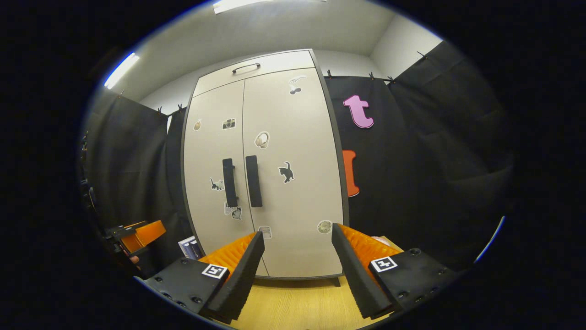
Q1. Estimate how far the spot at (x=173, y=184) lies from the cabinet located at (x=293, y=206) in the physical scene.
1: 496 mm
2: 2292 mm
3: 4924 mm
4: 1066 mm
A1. 4

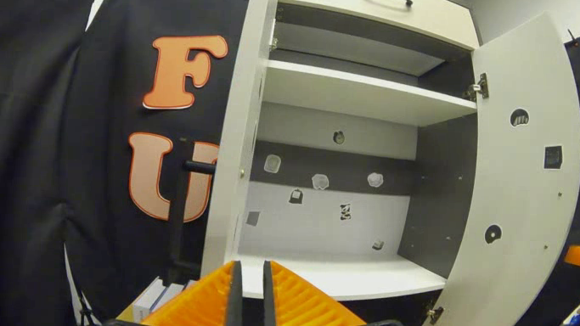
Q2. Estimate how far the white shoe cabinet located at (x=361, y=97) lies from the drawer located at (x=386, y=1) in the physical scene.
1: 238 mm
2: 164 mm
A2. 1

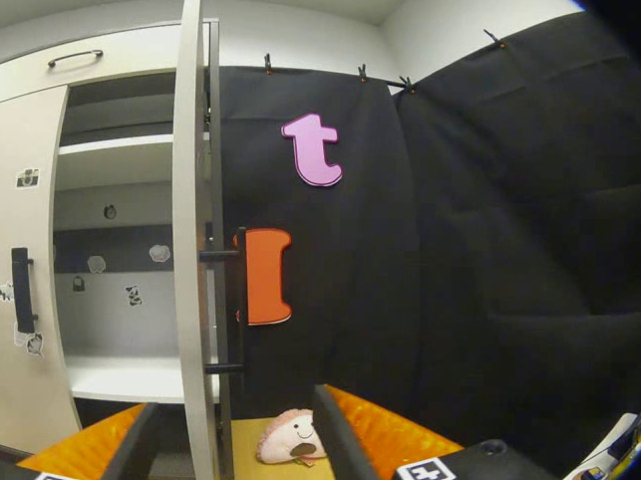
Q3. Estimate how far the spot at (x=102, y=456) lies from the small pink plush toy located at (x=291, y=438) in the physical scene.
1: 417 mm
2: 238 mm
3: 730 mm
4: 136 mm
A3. 3

